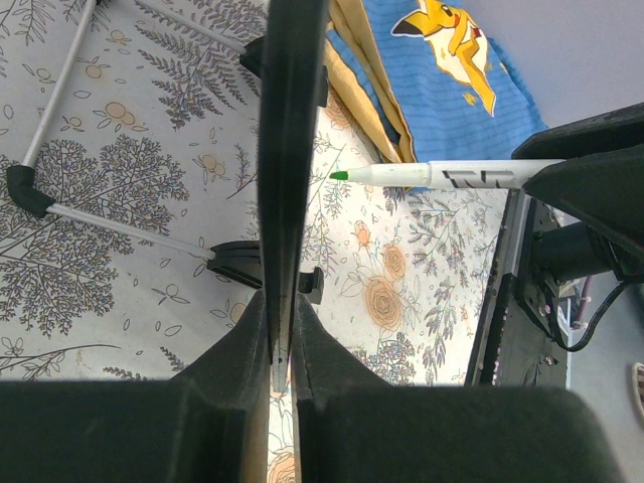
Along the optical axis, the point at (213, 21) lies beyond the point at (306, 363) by 9 inches.
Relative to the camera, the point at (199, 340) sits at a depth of 9 inches.
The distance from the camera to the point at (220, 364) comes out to 3 inches.
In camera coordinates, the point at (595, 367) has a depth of 22 inches.
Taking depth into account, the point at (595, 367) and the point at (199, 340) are 21 inches apart.
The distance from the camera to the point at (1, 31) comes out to 8 inches.
